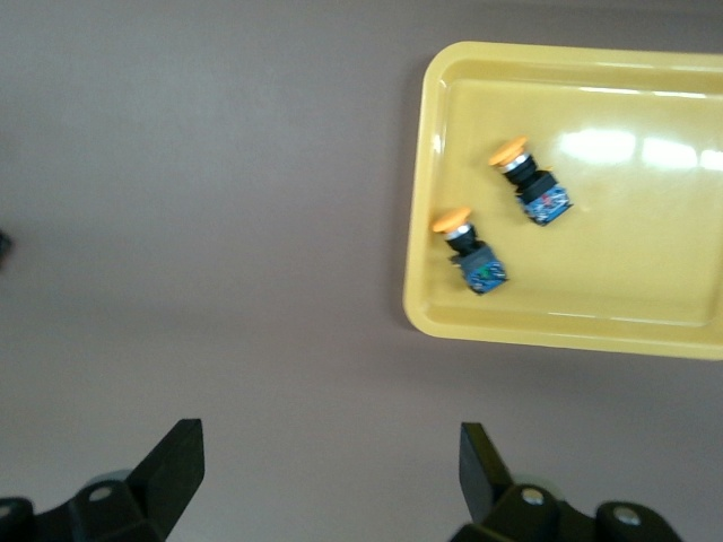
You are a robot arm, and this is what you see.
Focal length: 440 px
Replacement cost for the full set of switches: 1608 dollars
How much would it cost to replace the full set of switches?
1608 dollars
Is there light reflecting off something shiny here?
Yes, bright reflections show on the shiny surface at the right.
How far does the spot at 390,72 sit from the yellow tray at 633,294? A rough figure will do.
Roughly 321 mm
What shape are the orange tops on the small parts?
The orange tops are round, like flat discs.
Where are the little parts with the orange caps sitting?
They are sitting in the yellow tray.
